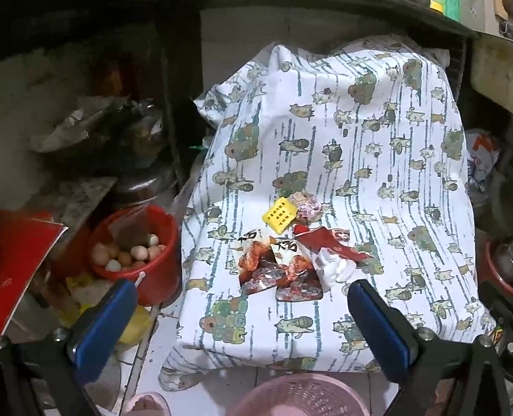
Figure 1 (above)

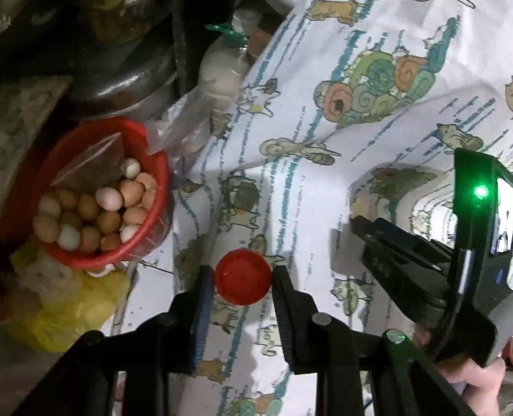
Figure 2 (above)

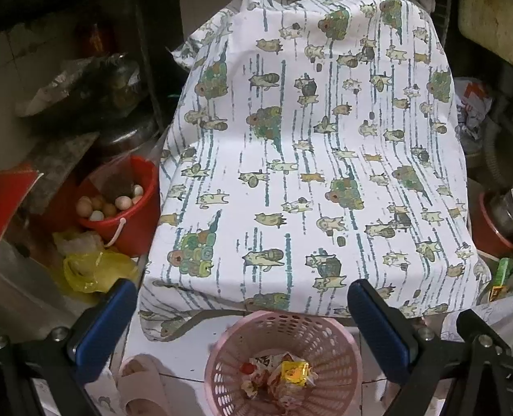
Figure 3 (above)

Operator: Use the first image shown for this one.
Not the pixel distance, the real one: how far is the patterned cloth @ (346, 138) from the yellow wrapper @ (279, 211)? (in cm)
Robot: 19.6 cm
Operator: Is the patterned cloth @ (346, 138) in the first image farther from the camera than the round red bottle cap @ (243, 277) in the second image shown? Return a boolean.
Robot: true
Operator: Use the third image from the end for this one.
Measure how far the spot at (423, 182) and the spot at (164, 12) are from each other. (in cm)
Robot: 73.0 cm
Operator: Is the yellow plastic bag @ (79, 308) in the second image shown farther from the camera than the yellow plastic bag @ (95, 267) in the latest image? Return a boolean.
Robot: false
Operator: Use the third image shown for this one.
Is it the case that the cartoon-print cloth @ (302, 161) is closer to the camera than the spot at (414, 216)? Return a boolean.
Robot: false
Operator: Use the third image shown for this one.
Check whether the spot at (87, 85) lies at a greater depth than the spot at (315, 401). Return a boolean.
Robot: true
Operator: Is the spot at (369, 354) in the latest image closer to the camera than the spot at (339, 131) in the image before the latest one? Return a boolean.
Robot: false
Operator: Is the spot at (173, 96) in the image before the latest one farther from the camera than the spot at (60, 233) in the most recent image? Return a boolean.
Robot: false
